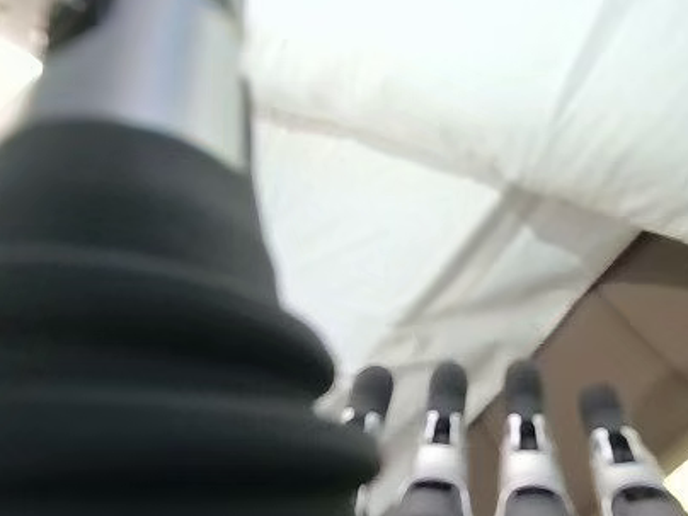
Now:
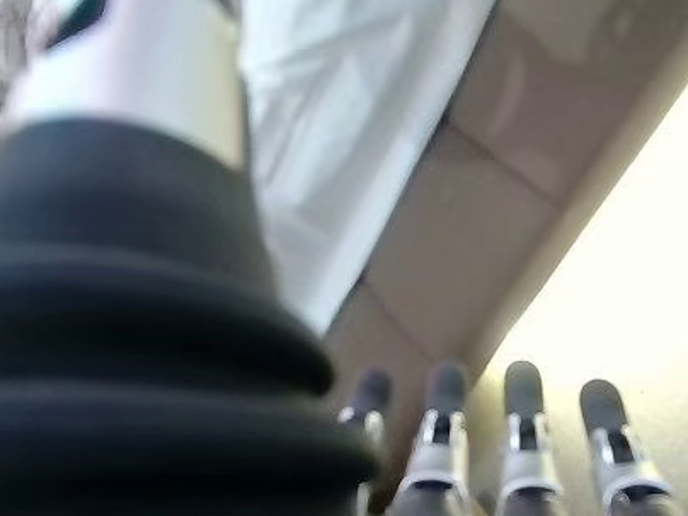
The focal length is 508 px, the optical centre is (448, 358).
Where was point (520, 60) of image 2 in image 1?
[550, 400]
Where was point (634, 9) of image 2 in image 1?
[644, 403]
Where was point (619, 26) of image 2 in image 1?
[630, 411]
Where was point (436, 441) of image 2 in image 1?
on the gripper
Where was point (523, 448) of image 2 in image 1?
on the gripper
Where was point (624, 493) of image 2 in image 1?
on the gripper
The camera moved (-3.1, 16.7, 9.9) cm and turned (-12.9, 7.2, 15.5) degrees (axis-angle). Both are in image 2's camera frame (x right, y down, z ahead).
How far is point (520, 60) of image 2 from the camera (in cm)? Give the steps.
In image 1: (550, 400)
Lens distortion: small
Without the rotation = (550, 400) rotated by (12.9, -7.2, -15.5) degrees = (478, 266)
Shift in y = 266 - 60 = 206 px
Pixels from centre = 266 - 358 = -92 px
Depth = (focal length * move down - pixels from centre * move ahead) / shift = (508 * 16.7 - (-92) * 9.9) / 206 = (8483.6 - (-910.8)) / 206 = 9394.4 / 206 = 45.6 cm
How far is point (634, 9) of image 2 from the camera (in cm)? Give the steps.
In image 1: (644, 403)
Lens distortion: small
Without the rotation = (644, 403) rotated by (12.9, -7.2, -15.5) degrees = (566, 245)
Shift in y = 245 - 9 = 236 px
Pixels from centre = 245 - 358 = -113 px
Depth = (focal length * move down - pixels from centre * move ahead) / shift = (508 * 16.7 - (-113) * 9.9) / 236 = (8483.6 - (-1118.7)) / 236 = 9602.3 / 236 = 40.7 cm
